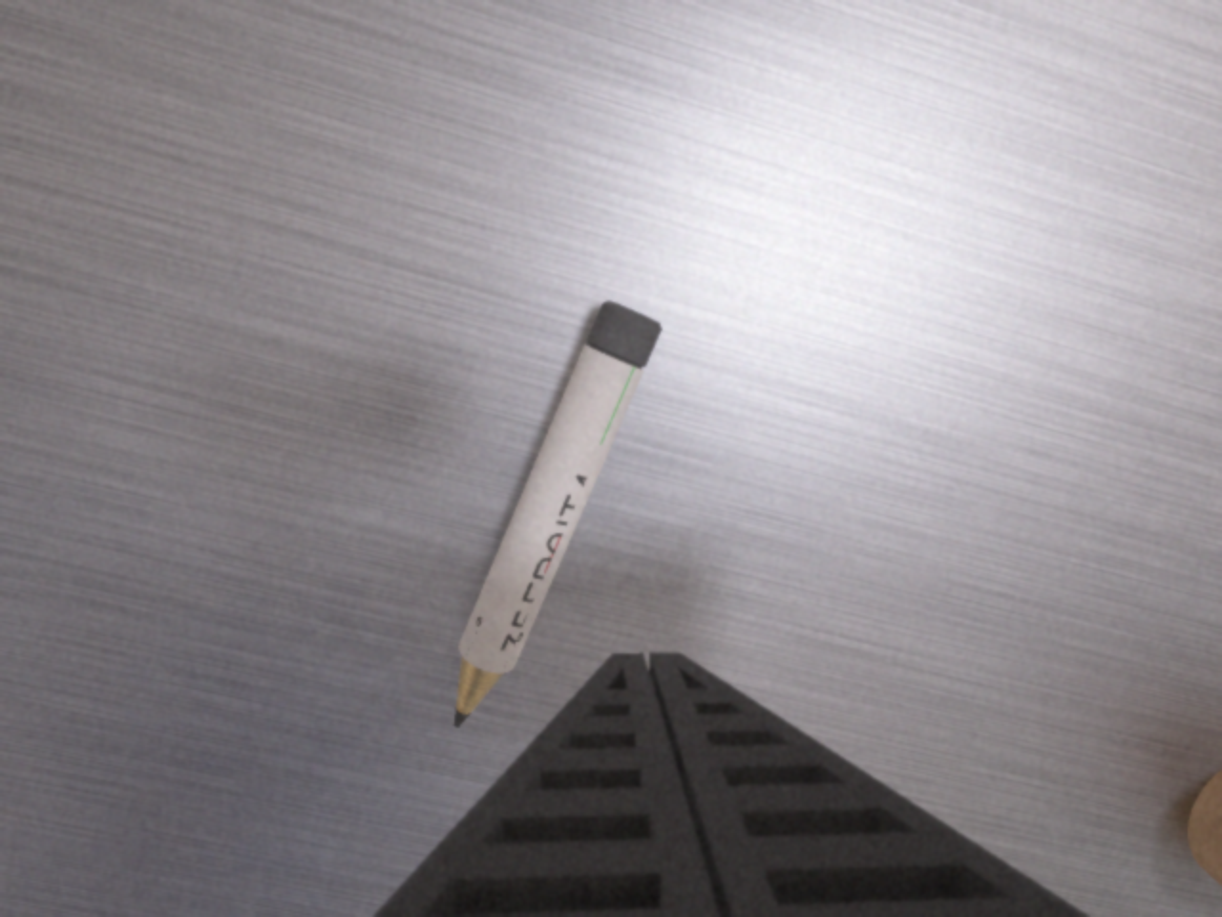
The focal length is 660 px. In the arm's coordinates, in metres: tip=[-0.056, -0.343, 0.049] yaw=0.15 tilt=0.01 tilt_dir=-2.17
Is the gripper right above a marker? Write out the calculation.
Marker: at (554, 497)
Spot straight below the gripper: (623, 546)
Gap right in the picture ≈ -0.016 m
Gap up in the picture ≈ 0.017 m
Picture right, in the arm's axes = (cos(yaw), sin(yaw)) = (cos(0.15), sin(0.15)) = (0.989, 0.149)
Picture up, in the arm's axes = (-sin(yaw), cos(yaw)) = (-0.149, 0.989)
Move = gap right * picture right + gap up * picture up = -0.016 * (0.989, 0.149) + 0.017 * (-0.149, 0.989) = (-0.018, 0.014) m
New position = tip + move = (-0.056, -0.343) + (-0.018, 0.014) = (-0.074, -0.329) m
Length of the move = sqrt((-0.018)^2 + 0.014^2) = 0.023 m
Lined up (within 0.02 m)? 0.023 >= 0.02, so no
